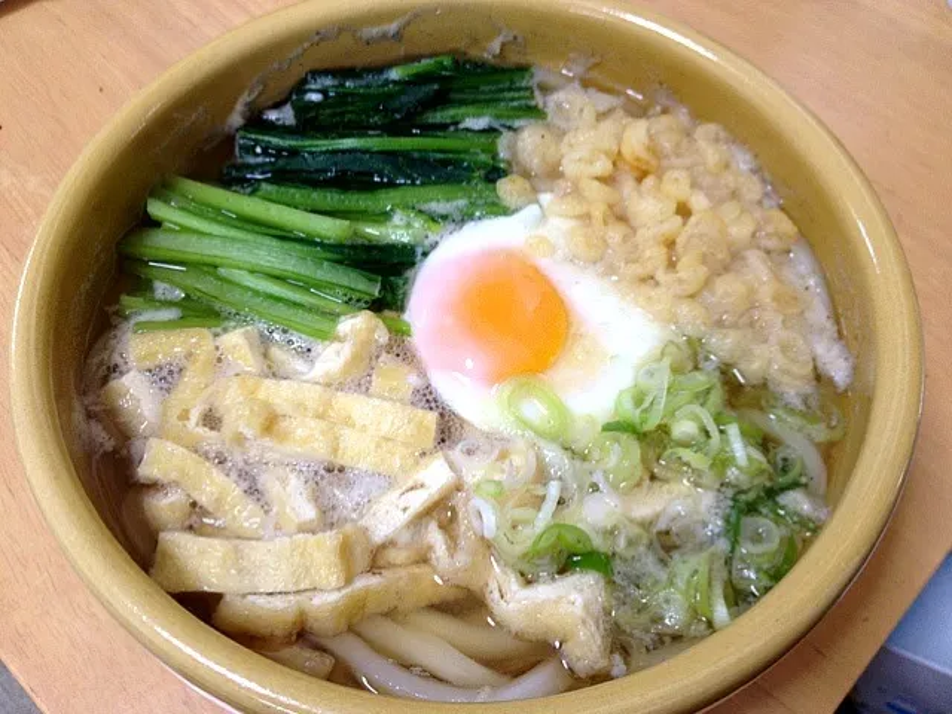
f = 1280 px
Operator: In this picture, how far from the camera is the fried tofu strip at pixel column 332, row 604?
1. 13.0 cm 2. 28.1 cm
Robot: 2.
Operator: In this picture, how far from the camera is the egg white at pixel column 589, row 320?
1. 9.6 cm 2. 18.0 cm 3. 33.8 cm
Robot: 3.
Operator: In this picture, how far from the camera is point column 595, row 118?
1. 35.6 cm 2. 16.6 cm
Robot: 1.
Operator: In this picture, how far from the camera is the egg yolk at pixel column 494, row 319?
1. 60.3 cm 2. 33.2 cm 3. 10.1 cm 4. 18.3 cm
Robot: 2.
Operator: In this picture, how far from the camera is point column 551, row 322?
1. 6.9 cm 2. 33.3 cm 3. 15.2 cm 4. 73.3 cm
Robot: 2.
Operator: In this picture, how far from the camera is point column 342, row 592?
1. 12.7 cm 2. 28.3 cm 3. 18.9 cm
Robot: 2.
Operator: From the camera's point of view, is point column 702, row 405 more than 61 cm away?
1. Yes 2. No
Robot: 2.
